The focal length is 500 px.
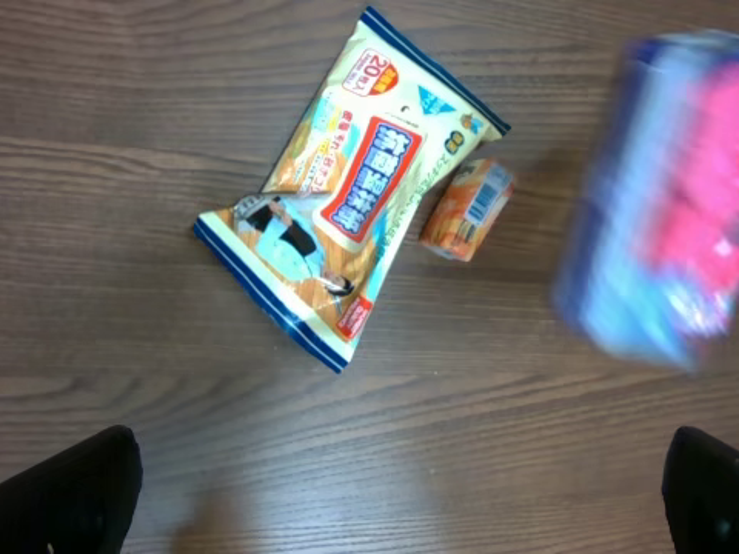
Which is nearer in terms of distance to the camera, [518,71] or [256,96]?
[256,96]

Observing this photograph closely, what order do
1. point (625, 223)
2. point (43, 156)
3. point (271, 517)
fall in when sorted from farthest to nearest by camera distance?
point (271, 517) → point (43, 156) → point (625, 223)

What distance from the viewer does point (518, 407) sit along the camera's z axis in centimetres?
42.5

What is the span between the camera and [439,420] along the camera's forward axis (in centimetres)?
41.3

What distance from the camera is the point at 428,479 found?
1.362ft

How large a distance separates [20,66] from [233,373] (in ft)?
0.82

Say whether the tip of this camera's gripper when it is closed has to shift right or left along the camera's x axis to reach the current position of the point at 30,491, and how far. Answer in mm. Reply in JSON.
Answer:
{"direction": "left", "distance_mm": 52}

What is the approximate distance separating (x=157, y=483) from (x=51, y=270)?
171mm

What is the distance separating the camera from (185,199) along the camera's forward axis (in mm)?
362

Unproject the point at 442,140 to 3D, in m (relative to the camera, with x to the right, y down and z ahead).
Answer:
(0.050, -0.093, 0.339)

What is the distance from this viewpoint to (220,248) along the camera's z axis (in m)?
0.33

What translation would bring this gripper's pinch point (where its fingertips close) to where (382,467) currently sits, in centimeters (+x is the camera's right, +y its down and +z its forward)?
(0.8, 12.1, 31.2)

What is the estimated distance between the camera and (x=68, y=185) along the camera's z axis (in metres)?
0.35

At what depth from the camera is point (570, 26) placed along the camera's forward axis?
16.05 inches

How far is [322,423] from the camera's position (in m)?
0.39

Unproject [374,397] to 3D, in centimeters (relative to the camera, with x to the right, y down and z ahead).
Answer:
(0.5, 9.7, 40.1)

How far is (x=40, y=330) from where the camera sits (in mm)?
352

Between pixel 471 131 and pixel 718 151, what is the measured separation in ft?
0.59

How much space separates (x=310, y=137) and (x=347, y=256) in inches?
3.53

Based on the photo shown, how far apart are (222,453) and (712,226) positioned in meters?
0.35

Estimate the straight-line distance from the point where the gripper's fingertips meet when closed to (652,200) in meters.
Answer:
0.17

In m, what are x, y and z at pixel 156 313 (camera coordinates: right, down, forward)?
(-0.152, 0.026, 0.365)

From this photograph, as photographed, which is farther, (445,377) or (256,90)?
(445,377)

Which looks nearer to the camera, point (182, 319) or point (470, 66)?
point (182, 319)

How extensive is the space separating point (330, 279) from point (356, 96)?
129 mm

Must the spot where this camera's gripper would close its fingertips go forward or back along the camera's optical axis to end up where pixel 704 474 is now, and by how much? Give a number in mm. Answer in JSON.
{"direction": "back", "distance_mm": 20}

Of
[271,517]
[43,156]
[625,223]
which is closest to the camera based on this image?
[625,223]
